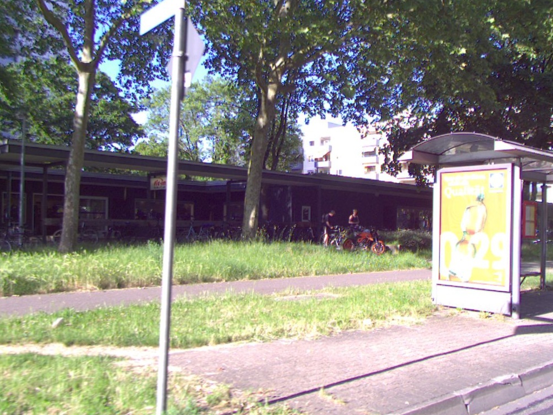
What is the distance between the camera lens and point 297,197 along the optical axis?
3147cm

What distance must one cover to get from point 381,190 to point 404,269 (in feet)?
71.4

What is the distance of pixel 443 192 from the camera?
29.8 ft

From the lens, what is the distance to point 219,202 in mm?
39580

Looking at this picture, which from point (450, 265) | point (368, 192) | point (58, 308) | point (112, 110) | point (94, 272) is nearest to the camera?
point (58, 308)

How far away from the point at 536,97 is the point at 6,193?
23.6 metres

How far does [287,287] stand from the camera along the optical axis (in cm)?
1018

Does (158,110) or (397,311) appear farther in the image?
(158,110)

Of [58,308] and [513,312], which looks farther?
[513,312]

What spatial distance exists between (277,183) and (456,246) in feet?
78.4

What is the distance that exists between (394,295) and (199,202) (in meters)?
31.4

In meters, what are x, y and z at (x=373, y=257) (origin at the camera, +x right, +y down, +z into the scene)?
(2.82, 1.38, 15.86)

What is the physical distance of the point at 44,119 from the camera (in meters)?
47.1

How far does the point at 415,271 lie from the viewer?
48.2 feet

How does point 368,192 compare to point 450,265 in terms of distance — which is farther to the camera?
point 368,192

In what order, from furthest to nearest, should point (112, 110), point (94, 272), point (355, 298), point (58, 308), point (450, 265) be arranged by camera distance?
point (112, 110)
point (94, 272)
point (450, 265)
point (355, 298)
point (58, 308)

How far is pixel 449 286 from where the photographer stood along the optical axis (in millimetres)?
9003

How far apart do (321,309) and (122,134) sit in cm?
5300

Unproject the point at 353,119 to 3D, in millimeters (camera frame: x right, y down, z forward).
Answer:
(3955, -4395, 28528)

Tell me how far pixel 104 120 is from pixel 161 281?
1728 inches

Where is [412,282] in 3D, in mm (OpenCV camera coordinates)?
(2893, 1531, 11564)

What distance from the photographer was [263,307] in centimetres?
767

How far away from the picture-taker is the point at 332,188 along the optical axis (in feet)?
110
